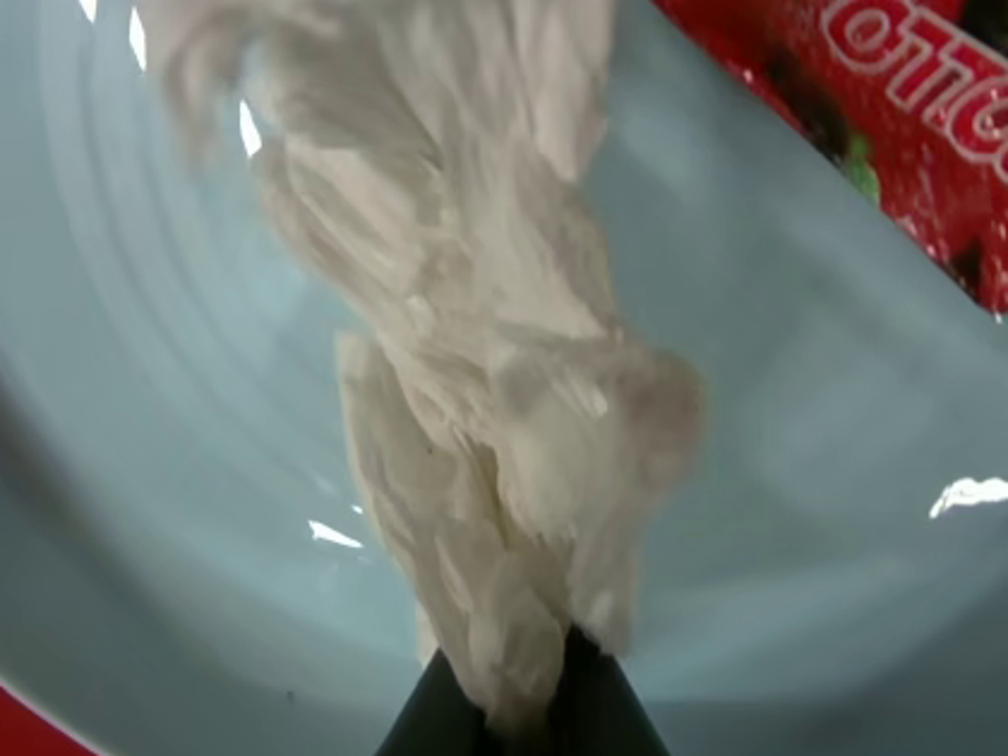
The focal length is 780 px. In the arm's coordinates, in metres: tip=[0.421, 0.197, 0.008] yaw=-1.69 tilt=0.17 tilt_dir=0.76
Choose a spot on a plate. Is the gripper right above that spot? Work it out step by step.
Plate: pixel (970, 594)
Going straight down, the gripper lands at: (530, 597)
Gap right in the picture ≈ 0.054 m
Gap up in the picture ≈ 0.006 m
Picture right, in the arm's axes = (cos(yaw), sin(yaw)) = (cos(-1.69), sin(-1.69)) = (-0.119, -0.993)
Picture up, in the arm's axes = (-sin(yaw), cos(yaw)) = (0.993, -0.119)
Move = gap right * picture right + gap up * picture up = 0.054 * (-0.119, -0.993) + 0.006 * (0.993, -0.119) = (0.000, -0.054) m
Target = tip + move = (0.421, 0.197) + (0.000, -0.054) = (0.421, 0.143) m
Distance to move = sqrt(0.000^2 + (-0.054)^2) = 0.054 m
Lined up (within 0.02 m)? 0.054 >= 0.02, so no
